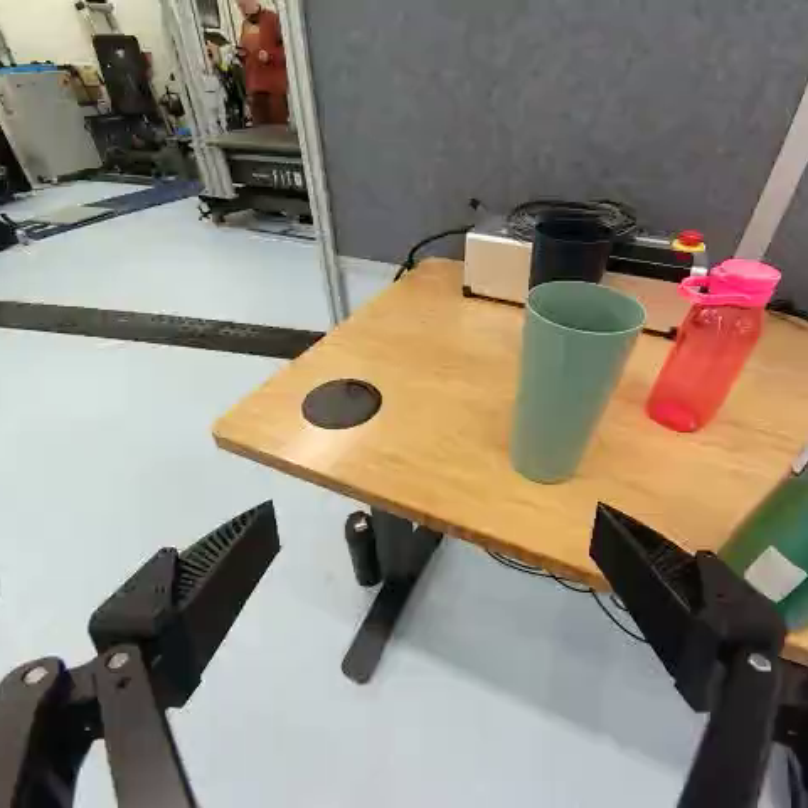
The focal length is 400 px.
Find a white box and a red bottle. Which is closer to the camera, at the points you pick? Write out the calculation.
White box: pixel (499, 265), depth ≈ 64.6 cm
Red bottle: pixel (704, 367), depth ≈ 39.3 cm
Compare the depths: 39.3 < 64.6
Answer: red bottle
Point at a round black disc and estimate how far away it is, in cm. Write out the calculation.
Location: (342, 404)
Edge pixels: (302, 404), (381, 404)
Size in pixels = 381 - 302 = 79 px
Physical size ≈ 9.4 cm
Depth = focal length * physical size / size in pixels = 400 * 9.4 / 79 = 47.6 cm
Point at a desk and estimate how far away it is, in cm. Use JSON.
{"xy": [438, 379], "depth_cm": 51.5}
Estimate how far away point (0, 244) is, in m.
2.913
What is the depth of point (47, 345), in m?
1.888
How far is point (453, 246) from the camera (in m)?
0.853
